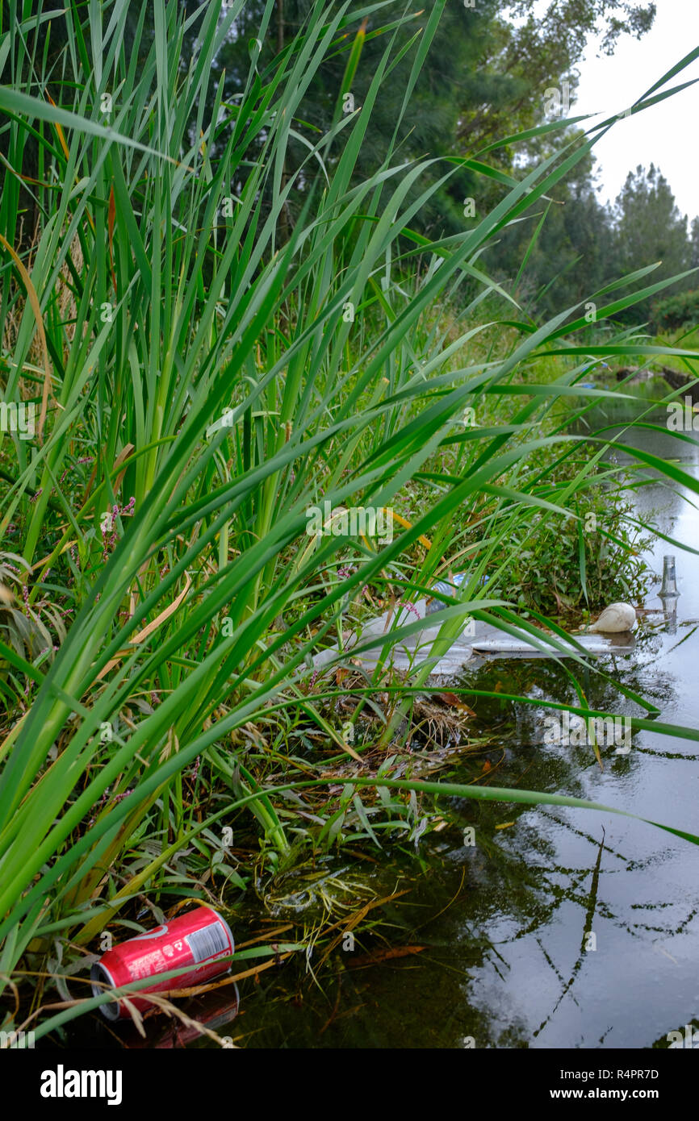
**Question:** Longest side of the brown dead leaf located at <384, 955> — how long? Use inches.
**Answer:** 2.7

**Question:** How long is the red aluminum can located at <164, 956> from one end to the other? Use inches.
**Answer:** 4.8

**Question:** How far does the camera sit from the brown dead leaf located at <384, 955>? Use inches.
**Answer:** 37.8

